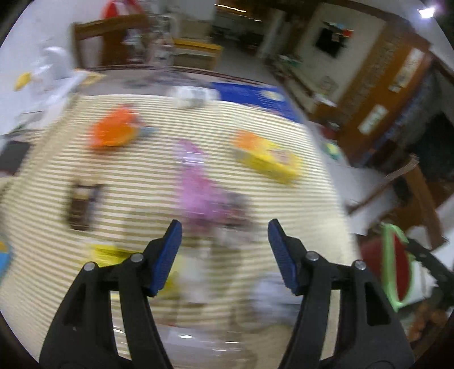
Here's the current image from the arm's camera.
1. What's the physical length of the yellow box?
Approximately 14.3 centimetres
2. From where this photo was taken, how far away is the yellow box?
Approximately 30.2 centimetres
